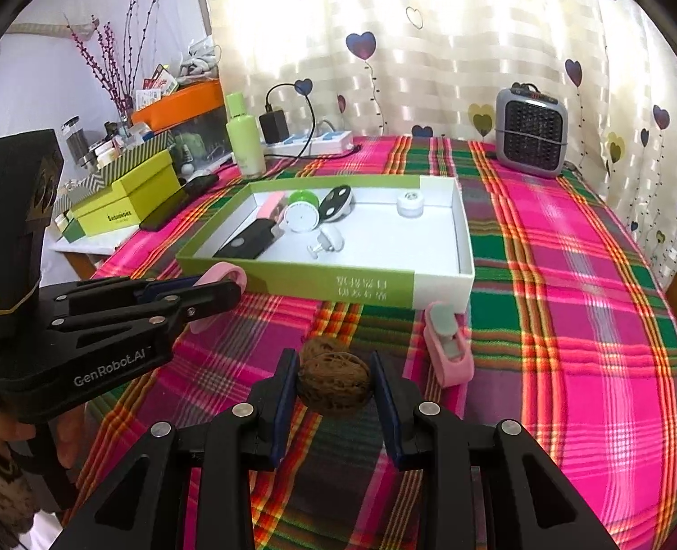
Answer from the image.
Operator: is pixel (290, 219) behind pixel (124, 371) depth-wise
Robot: yep
Operator: Depth-wise, which is further back, pixel (212, 262) or pixel (352, 519)?
Robot: pixel (212, 262)
Operator: At what distance from the camera does pixel (172, 181) appear?
Robot: 48.4cm
Operator: Checking: how far is pixel (536, 181) from my camera right now?
Robot: 31.7cm
Operator: What distance separates pixel (290, 219) from pixel (172, 181)?
Robot: 40.0cm
Operator: Pixel (352, 519) from pixel (175, 178), distance?
Robot: 62.2cm
